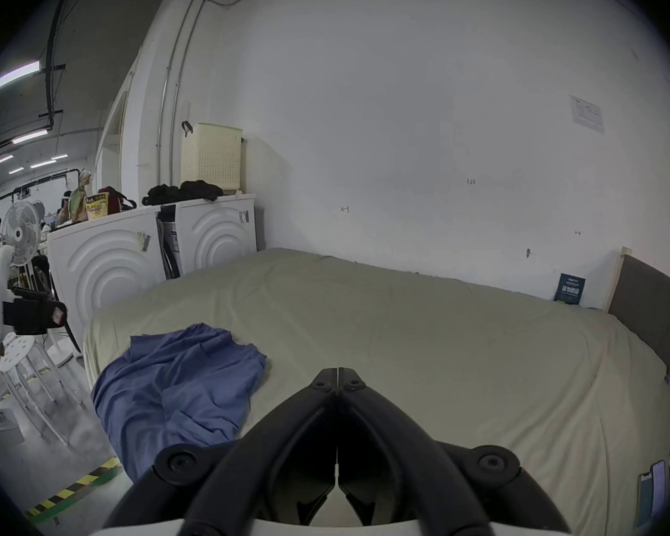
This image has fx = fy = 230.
<question>what depth is point (254,89) at
I need it in m. Return JSON.</question>
<answer>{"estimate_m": 1.29}</answer>
<question>How far off is point (254,89) from point (367,238)? I need it in m. Return JSON.</question>
<answer>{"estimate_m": 1.41}</answer>
<question>Does point (480,196) or point (367,238) sit farther from the camera? Return JSON.</question>
<answer>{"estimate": "point (367,238)"}</answer>
<question>Depth-wise, which is further back, point (247,172) or point (279,134)? Return JSON.</question>
<answer>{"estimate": "point (247,172)"}</answer>
<question>is point (229,227) further away than 0.7 m from cam
Return JSON.</question>
<answer>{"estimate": true}</answer>
